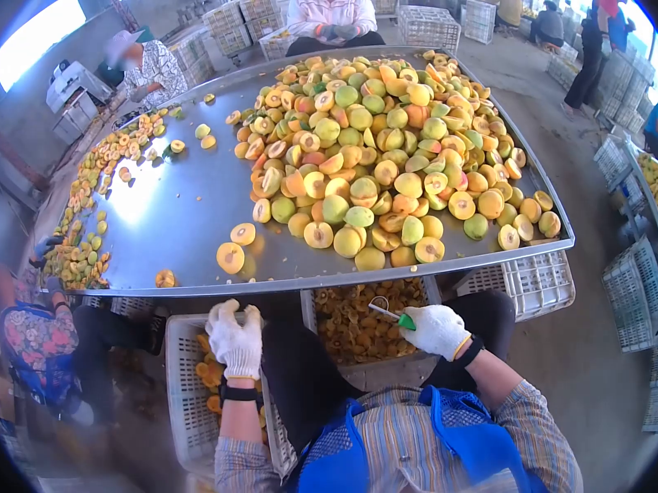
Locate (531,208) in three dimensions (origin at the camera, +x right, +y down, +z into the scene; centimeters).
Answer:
(52.2, -9.6, 49.3)

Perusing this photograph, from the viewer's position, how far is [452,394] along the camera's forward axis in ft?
1.242

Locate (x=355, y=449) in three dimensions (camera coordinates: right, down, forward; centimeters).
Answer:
(3.0, 24.3, 22.8)

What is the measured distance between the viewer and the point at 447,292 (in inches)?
34.96

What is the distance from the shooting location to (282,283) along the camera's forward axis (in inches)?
19.19

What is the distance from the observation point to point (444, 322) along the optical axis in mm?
385

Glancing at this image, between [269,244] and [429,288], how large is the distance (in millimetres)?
432

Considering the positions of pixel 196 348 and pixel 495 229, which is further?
pixel 196 348

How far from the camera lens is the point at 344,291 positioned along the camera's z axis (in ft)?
2.426

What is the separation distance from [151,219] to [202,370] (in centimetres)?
55.8

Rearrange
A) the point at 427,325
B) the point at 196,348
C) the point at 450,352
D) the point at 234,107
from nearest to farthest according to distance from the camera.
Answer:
the point at 450,352, the point at 427,325, the point at 196,348, the point at 234,107

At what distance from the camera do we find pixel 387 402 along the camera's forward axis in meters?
0.379

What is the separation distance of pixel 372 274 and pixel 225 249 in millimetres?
333

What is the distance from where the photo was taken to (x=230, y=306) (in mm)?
430

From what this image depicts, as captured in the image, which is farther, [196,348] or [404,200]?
[196,348]

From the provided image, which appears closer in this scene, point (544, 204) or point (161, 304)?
point (544, 204)

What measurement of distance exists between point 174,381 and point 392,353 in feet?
2.206

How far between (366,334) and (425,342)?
0.900 ft

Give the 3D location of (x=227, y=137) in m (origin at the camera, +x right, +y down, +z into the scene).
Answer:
(-0.365, -0.390, 0.792)

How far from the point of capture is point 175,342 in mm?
667

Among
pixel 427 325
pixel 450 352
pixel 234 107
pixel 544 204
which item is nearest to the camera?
pixel 450 352

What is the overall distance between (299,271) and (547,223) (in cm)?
64.2

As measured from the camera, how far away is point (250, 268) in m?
0.586
